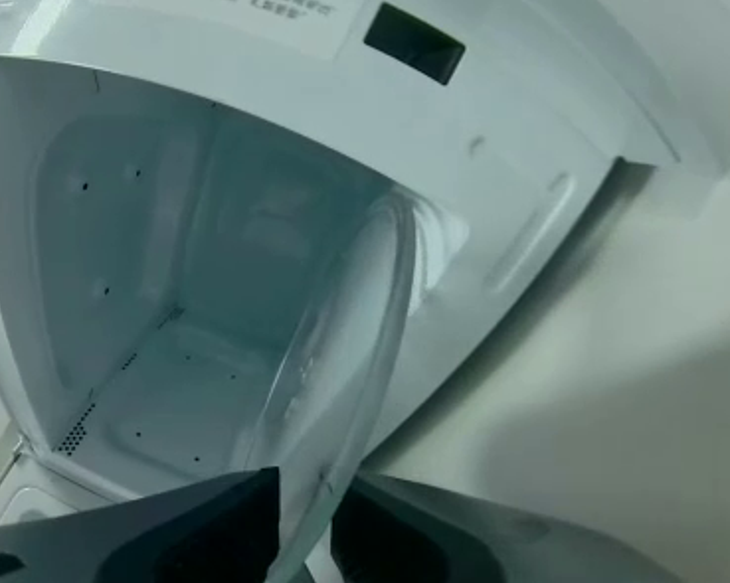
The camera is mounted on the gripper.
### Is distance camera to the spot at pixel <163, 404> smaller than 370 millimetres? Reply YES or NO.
YES

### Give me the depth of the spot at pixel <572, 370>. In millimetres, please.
In camera coordinates, the spot at pixel <572, 370> has a depth of 87 millimetres.

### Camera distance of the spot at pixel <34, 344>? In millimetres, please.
The estimated depth of the spot at pixel <34, 344> from the camera is 112 millimetres.

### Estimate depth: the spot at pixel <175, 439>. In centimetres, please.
The spot at pixel <175, 439> is at a depth of 23.0 centimetres.

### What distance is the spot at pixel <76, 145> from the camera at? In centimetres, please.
The range from the camera to the spot at pixel <76, 145> is 11.4 centimetres.

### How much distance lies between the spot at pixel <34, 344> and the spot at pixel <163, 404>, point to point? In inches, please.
As the crow flies, the spot at pixel <34, 344> to the spot at pixel <163, 404> is 6.7 inches.

